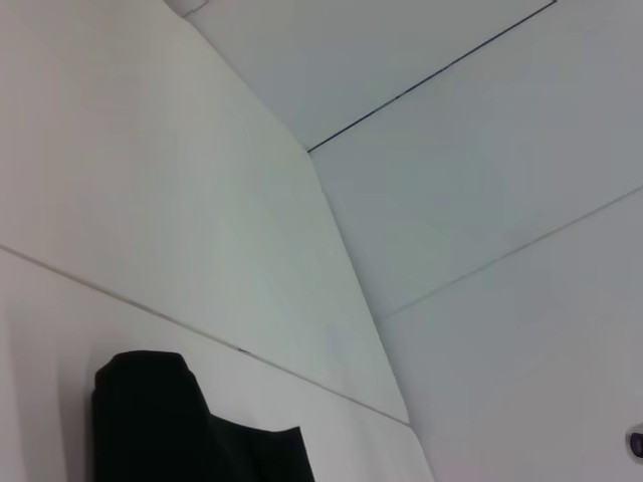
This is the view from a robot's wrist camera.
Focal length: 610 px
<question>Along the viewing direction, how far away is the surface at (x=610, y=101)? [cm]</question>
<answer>96.6 cm</answer>
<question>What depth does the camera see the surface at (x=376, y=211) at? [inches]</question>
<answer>43.4 in</answer>
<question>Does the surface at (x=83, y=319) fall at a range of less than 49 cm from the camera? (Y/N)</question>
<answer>Y</answer>
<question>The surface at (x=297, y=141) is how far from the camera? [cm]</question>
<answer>117.1 cm</answer>
